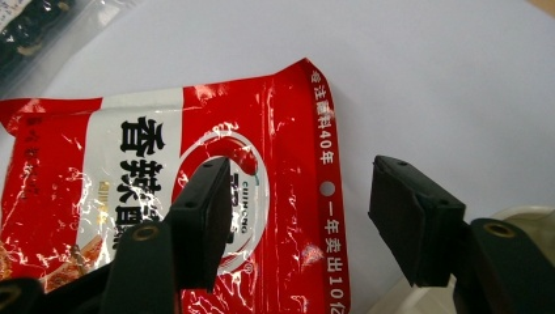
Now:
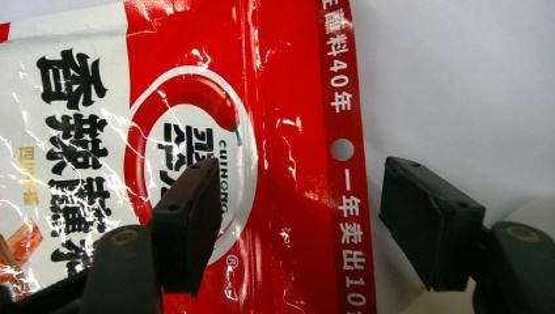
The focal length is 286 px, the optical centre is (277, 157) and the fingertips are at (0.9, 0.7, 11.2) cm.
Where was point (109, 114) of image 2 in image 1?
[164, 161]
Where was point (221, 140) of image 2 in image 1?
[244, 181]
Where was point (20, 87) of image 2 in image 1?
[107, 140]
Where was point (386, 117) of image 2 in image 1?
[358, 169]
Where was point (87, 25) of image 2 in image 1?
[155, 101]
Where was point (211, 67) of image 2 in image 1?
[240, 132]
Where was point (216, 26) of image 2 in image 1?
[244, 106]
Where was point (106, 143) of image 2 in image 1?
[160, 181]
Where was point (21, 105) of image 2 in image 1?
[106, 152]
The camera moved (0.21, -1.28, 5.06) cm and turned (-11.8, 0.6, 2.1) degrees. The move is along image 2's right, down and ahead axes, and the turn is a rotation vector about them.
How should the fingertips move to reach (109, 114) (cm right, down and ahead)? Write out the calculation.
Match in image 1: (164, 161)
Lens distortion: small
Without the rotation = (164, 161) rotated by (11.8, -0.6, -2.1) degrees = (158, 106)
Disparity in x = 158 − 109 = 49 px
Pixels from centre = 158 − 277 = -119 px
Depth = (focal length × move right − pixels from centre × move ahead) ÷ disparity = (286 × 0.21 − (-119) × 5.06) ÷ 49 = (60.06 − (-602.14)) ÷ 49 = 662.2 ÷ 49 = 13.5 cm
Right of the camera = (x − centre x) × depth ÷ focal length = (109 − 277) × 13.5 ÷ 286 = -7.9 cm
Down from the camera = (y − centre y) × depth ÷ focal length = (114 − 157) × 13.5 ÷ 286 = -2.0 cm
From the fingertips = (right, down, depth) − fingertips = (-7.9, -2.0, 13.5) − (0.9, 0.7, 11.2) = (-8.8, -2.7, 2.3) cm
Between the fingers? no
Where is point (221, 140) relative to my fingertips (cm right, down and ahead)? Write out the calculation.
Match in image 1: (244, 181)
Lens distortion: small
Without the rotation = (244, 181) rotated by (11.8, -0.6, -2.1) degrees = (241, 123)
Disparity in x = 241 − 221 = 20 px
Pixels from centre = 241 − 277 = -36 px
Depth = (focal length × move right − pixels from centre × move ahead) ÷ disparity = (286 × 0.21 − (-36) × 5.06) ÷ 20 = (60.06 − (-182.16)) ÷ 20 = 242.22 ÷ 20 = 12.1 cm
Right of the camera = (x − centre x) × depth ÷ focal length = (221 − 277) × 12.1 ÷ 286 = -2.4 cm
Down from the camera = (y − centre y) × depth ÷ focal length = (140 − 157) × 12.1 ÷ 286 = -0.7 cm
From the fingertips = (right, down, depth) − fingertips = (-2.4, -0.7, 12.1) − (0.9, 0.7, 11.2) = (-3.3, -1.4, 0.9) cm
Between the fingers? maybe
